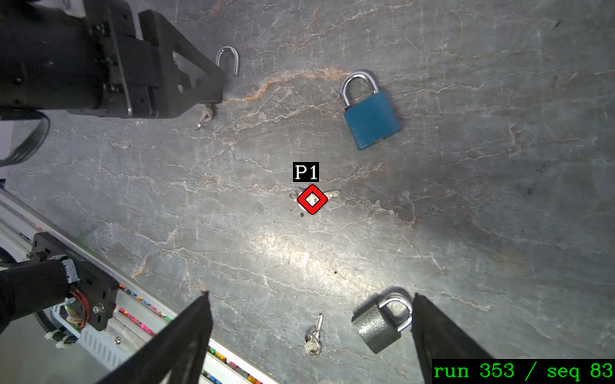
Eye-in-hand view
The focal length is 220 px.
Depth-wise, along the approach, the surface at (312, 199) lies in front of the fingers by 12.2 cm.
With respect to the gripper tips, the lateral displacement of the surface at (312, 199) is 0.4 cm to the right.
